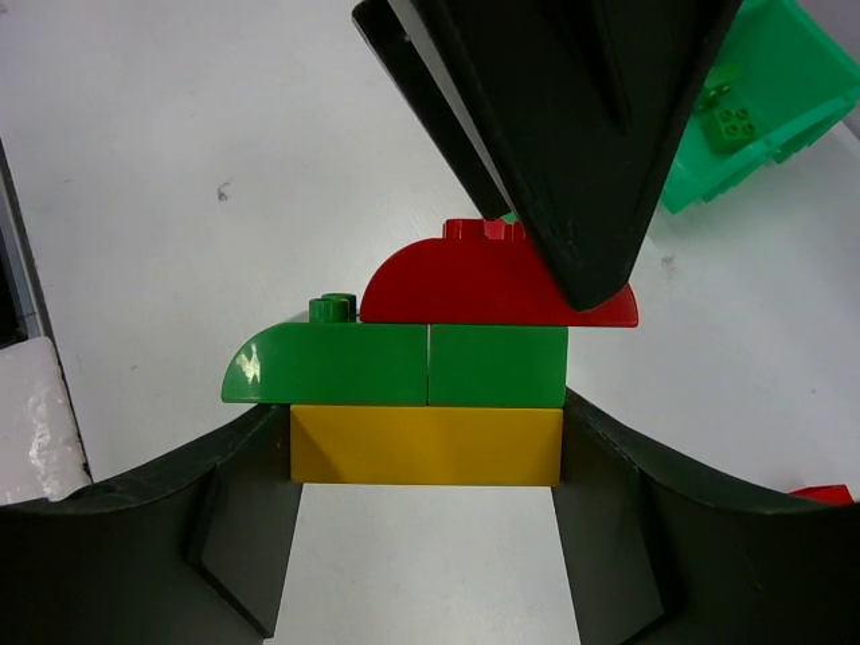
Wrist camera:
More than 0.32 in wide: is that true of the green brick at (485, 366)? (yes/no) yes
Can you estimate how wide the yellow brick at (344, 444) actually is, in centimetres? About 1.9 cm across.
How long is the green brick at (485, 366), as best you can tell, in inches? I make the green brick at (485, 366) about 1.2 in.
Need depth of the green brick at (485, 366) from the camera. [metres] Somewhere near 0.120 m.
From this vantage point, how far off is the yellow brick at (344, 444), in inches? It's about 4.8 in away.
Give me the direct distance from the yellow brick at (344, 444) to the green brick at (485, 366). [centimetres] Estimated: 3.7 cm.
